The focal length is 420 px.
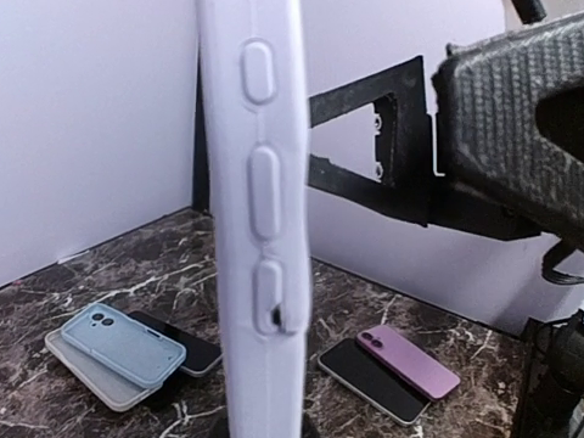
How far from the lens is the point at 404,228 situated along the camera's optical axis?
2.361 feet

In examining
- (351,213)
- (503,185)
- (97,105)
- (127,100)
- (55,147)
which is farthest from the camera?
(351,213)

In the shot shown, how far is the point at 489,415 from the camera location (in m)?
0.442

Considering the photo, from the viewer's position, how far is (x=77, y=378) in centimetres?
42.0

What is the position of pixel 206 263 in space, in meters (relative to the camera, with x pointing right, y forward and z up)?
(-0.144, 0.691, -0.075)

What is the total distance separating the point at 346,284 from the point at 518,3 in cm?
59.4

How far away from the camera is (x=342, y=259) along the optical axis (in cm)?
81.2

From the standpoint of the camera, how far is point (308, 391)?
0.465 meters

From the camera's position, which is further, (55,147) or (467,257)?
(467,257)

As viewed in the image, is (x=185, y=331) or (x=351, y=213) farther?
(x=351, y=213)

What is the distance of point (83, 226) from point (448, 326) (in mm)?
637

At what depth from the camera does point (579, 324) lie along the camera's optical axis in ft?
1.270

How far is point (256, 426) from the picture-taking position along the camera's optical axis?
0.193 ft

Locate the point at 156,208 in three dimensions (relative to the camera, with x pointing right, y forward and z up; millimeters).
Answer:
(-281, 835, 21)

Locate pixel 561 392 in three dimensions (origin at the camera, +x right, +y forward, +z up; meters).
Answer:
(0.325, 0.400, -0.205)

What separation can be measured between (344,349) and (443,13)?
50.9 centimetres

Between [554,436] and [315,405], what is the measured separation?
11.91 inches

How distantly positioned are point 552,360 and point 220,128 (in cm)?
50.1

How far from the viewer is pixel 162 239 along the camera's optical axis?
0.747 meters

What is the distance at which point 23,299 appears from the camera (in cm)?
52.3

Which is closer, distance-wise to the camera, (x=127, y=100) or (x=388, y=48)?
(x=388, y=48)

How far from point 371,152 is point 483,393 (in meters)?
0.426

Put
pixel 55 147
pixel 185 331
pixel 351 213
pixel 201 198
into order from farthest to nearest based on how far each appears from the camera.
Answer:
pixel 201 198 > pixel 351 213 > pixel 55 147 > pixel 185 331
